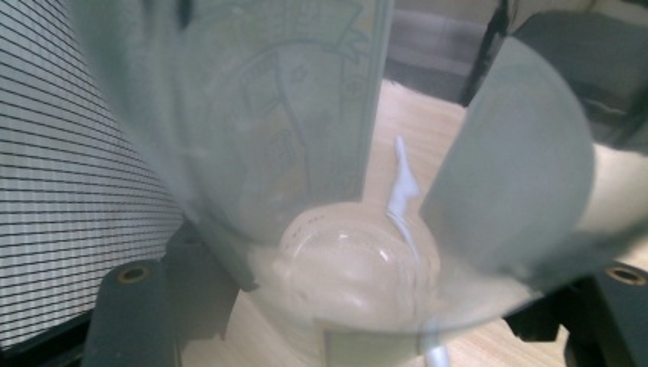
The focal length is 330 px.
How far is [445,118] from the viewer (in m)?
0.315

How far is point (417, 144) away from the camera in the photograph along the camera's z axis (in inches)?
11.74
